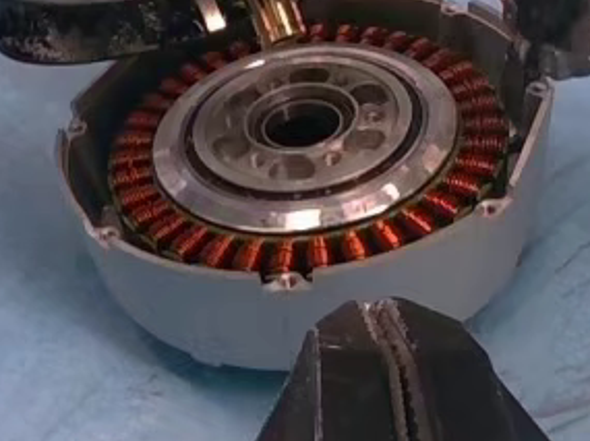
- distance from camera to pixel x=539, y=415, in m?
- 0.133 meters
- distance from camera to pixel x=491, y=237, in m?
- 0.129 meters
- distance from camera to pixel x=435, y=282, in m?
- 0.129 meters
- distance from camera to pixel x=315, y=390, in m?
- 0.078 meters
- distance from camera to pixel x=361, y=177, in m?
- 0.141 meters
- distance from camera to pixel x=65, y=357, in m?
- 0.155 meters
